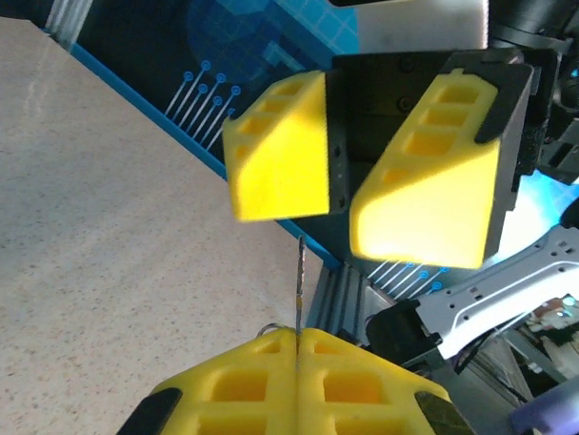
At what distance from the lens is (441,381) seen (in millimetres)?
674

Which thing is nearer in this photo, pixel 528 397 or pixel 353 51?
pixel 353 51

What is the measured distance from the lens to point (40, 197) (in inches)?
16.06

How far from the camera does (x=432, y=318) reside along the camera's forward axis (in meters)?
0.416

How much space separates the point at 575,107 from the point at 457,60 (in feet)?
0.459

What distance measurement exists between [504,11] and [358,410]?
0.190 m

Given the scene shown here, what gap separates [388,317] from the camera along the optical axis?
1.448 feet

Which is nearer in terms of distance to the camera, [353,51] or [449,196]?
[449,196]

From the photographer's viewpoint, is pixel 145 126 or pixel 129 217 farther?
pixel 145 126

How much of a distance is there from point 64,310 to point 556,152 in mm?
402

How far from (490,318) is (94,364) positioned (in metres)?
0.397

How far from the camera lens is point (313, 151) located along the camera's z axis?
0.460 ft

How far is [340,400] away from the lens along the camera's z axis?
73 mm

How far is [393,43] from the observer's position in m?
0.144

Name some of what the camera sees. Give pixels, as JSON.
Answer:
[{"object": "key", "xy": [299, 281]}]

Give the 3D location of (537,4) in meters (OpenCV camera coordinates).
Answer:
(0.112, -0.096, 0.164)

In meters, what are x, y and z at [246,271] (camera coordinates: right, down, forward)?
(-0.064, 0.079, 0.550)

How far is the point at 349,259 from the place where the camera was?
0.777 meters
